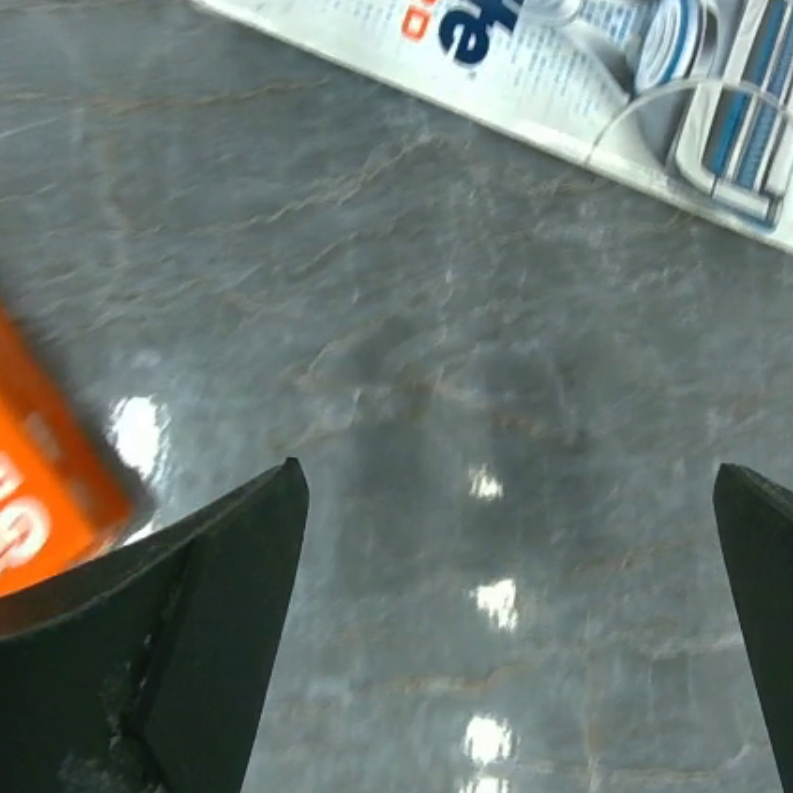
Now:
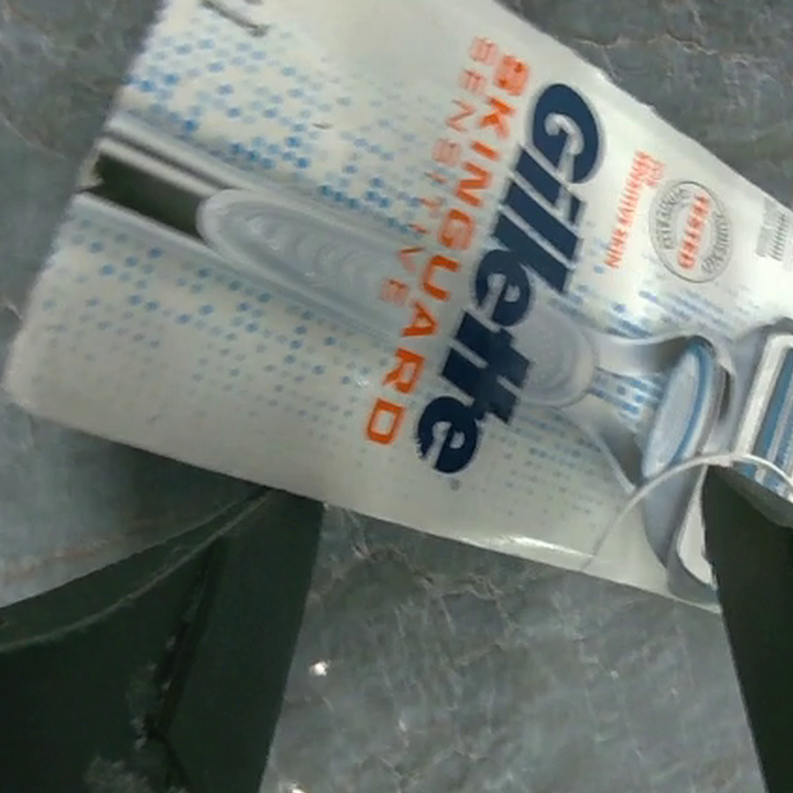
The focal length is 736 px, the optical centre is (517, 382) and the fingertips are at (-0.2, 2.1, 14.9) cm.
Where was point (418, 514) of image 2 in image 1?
[444, 93]
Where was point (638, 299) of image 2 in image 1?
out of view
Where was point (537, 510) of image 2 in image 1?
[540, 105]
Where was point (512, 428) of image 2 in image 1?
[515, 37]
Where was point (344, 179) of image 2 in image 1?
out of view
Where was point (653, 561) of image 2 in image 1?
[652, 161]
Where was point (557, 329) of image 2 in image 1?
out of view
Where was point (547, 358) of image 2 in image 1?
out of view
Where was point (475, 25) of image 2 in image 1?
out of view
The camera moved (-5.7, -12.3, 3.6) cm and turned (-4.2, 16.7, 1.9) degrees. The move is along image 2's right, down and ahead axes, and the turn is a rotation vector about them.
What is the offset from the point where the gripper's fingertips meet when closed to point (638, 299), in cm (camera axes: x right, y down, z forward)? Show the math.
Match in image 1: out of view, so can't triangulate
Estimated depth ≈ 16.2 cm
Right of the camera = (x - centre x) × depth / focal length = (638 - 517) × 16.2 / 736 = 2.7 cm
Down from the camera = (y - centre y) × depth / focal length = (299 - 382) × 16.2 / 736 = -1.8 cm
From the fingertips = (right, down, depth) - fingertips = (2.7, -1.8, 16.2) - (-0.2, 2.1, 14.9) = (2.9, -3.9, 1.3) cm
Between the fingers? no
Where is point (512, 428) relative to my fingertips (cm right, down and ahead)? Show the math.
Match in image 1: (515, 37)
Lens distortion: small
Without the rotation = (515, 37) rotated by (4.2, -16.7, -1.9) degrees = (276, -46)
Shift in y = -46 - 428 = -474 px
Pixels from centre = -46 - 382 = -428 px
Depth = (focal length × move down - pixels from centre × move ahead) / shift = (736 × (-12.3) - (-428) × 3.6) / (-474) = (-9052.8 - (-1540.8)) / (-474) = -7512 / (-474) = 15.8 cm
Right of the camera = (x - centre x) × depth / focal length = (512 - 517) × 15.8 / 736 = -0.1 cm
Down from the camera = (y - centre y) × depth / focal length = (428 - 382) × 15.8 / 736 = 1.0 cm
From the fingertips = (right, down, depth) - fingertips = (-0.1, 1.0, 15.8) - (-0.2, 2.1, 14.9) = (0.1, -1.1, 0.9) cm
Between the fingers? maybe
